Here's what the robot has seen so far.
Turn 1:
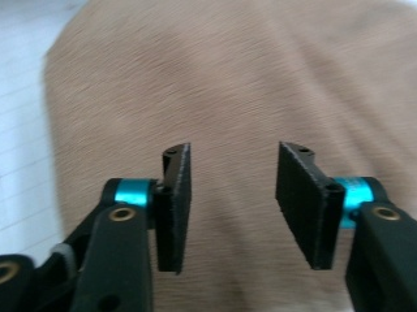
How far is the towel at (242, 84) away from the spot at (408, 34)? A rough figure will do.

My estimate is 0.15 m.

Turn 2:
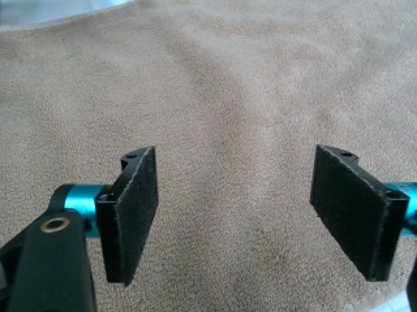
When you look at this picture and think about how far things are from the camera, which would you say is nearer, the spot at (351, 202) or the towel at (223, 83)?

the spot at (351, 202)

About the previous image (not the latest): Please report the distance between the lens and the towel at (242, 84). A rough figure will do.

It's about 0.22 m away.

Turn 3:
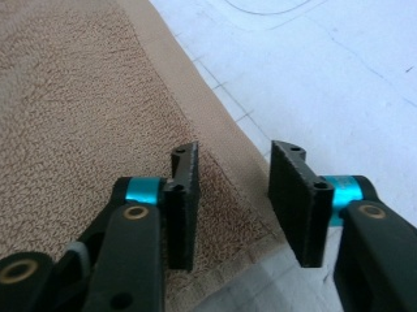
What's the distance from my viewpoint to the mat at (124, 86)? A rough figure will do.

About 0.12 m from the camera.

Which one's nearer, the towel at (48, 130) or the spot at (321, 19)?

The towel at (48, 130), I think.

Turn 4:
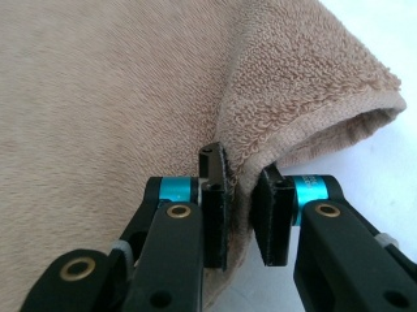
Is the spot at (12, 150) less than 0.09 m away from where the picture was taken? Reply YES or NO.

NO

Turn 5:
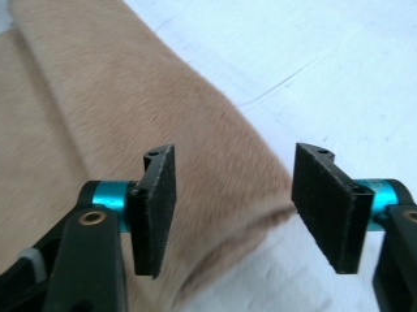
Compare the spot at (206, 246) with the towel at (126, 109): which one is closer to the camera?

The spot at (206, 246).

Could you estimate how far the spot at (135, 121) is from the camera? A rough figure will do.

0.21 m from the camera.

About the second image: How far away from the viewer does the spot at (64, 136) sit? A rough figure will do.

Approximately 0.22 m.

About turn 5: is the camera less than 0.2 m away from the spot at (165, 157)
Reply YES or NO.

YES

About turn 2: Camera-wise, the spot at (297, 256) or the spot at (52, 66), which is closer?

Should be the spot at (297, 256).

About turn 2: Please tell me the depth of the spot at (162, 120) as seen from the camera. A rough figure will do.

The spot at (162, 120) sits about 0.22 m away.

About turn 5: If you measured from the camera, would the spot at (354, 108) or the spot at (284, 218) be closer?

Looks like the spot at (284, 218).

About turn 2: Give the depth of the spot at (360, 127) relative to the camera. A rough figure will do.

Roughly 0.19 m.

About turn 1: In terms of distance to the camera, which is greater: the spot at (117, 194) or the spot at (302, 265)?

The spot at (302, 265) is further.

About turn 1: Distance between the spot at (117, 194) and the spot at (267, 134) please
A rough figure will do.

They're about 0.14 m apart.

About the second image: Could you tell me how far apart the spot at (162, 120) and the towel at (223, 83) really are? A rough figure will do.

They're about 0.06 m apart.

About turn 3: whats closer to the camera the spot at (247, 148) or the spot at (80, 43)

Should be the spot at (247, 148).

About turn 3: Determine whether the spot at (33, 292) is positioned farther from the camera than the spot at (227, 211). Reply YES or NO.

NO

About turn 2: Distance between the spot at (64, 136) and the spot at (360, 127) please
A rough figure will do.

It's about 0.22 m.

